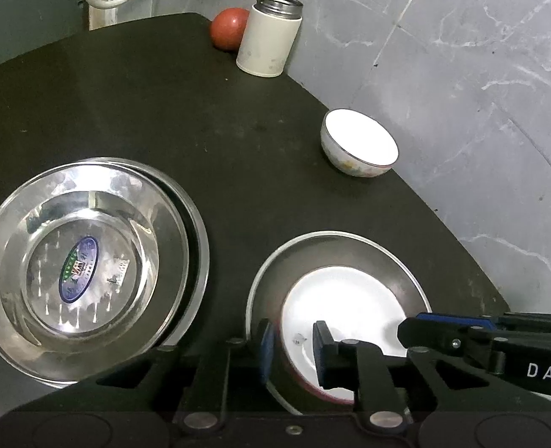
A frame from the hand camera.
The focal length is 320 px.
Find a black tabletop. Give the pixel, then the depth in millimetres. (121, 109), 296 millimeters
Where in the image do you see a white ceramic bowl, and how far from the camera (in millimetres)? (345, 313), 179 millimeters
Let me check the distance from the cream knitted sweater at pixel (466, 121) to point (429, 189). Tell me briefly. I don't see a cream knitted sweater.
From the camera, how far is point (32, 147)? Tell me briefly. 241 millimeters or so.
What's the distance from my viewpoint to point (179, 109)? Tell me briefly. 316 millimeters.
Locate the floral white bowl and estimate the distance from the camera (millimetres). (360, 143), 306 millimeters
